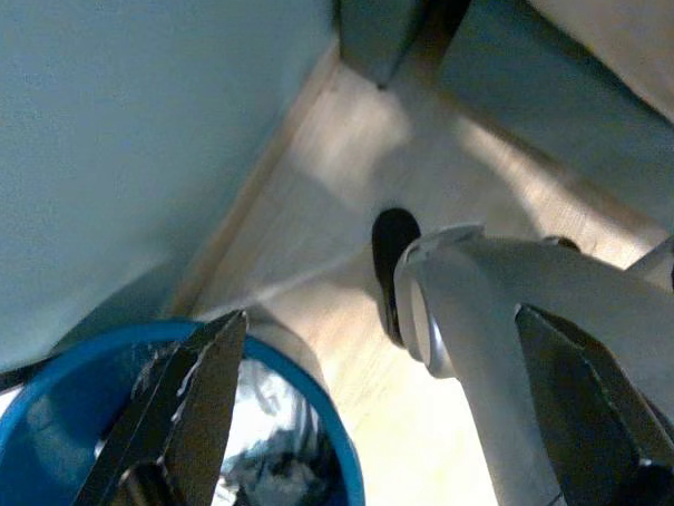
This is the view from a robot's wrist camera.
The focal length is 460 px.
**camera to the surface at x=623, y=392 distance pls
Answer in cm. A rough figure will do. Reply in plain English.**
From the viewpoint of this photo, the surface at x=623, y=392 is 8 cm away.

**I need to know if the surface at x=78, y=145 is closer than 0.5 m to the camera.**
yep

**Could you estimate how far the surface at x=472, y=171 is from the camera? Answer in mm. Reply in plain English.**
From the lens, the surface at x=472, y=171 is about 644 mm away.

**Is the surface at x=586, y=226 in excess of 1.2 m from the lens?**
nope

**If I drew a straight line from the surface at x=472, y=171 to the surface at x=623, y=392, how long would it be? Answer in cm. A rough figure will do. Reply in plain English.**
The distance separating the surface at x=472, y=171 and the surface at x=623, y=392 is roughly 60 cm.

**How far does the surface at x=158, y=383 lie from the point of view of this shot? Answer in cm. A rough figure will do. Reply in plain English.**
Looking through the camera, the surface at x=158, y=383 is about 8 cm away.

